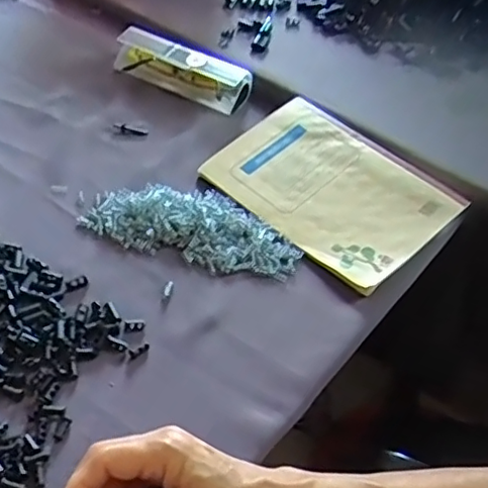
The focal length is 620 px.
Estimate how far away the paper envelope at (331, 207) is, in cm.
57.2
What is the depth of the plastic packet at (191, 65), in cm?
66.6
